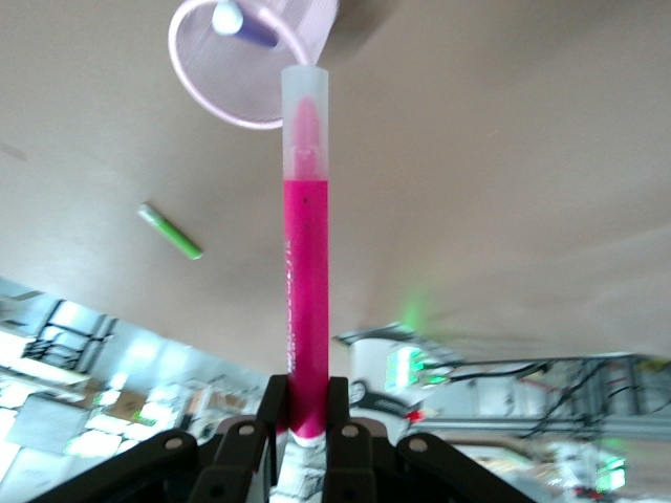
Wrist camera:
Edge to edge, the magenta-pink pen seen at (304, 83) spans 1.4 cm.
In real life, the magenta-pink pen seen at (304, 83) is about 12.3 cm long.
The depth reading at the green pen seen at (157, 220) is 60.1 cm.
